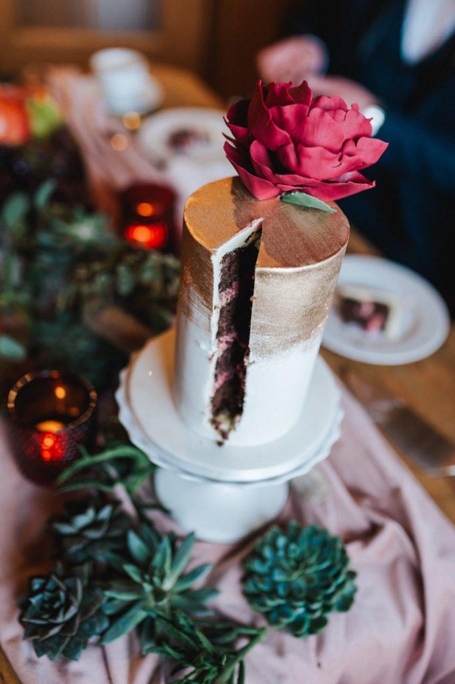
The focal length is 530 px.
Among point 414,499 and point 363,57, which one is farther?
point 363,57

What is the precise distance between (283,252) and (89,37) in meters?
2.71

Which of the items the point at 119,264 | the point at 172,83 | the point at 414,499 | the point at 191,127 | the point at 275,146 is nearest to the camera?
the point at 275,146

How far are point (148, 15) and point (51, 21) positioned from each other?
0.47 m

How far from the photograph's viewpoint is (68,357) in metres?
0.73

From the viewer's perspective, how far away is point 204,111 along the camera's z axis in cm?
131

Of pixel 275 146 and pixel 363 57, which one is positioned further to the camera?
pixel 363 57

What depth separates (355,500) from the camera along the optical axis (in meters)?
0.63

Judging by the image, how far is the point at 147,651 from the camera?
18.2 inches

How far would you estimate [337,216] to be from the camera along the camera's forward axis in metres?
0.44

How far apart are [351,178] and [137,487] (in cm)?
38

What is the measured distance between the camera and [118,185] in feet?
3.54

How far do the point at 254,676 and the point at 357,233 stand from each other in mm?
849

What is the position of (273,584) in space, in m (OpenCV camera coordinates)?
(0.04, 0.23, 0.51)

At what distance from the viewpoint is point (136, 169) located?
43.4 inches

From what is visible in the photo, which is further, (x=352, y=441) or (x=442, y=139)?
(x=442, y=139)

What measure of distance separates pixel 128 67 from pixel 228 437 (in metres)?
1.11

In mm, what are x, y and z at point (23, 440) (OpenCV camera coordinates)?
(-207, 99, 539)

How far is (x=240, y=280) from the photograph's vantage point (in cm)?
44

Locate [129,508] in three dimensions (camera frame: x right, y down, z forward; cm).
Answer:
(-11, 19, 59)

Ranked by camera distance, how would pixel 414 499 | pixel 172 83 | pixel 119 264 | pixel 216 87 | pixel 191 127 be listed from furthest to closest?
1. pixel 216 87
2. pixel 172 83
3. pixel 191 127
4. pixel 119 264
5. pixel 414 499

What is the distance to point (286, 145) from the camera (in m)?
0.39

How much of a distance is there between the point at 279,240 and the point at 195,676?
14.2 inches
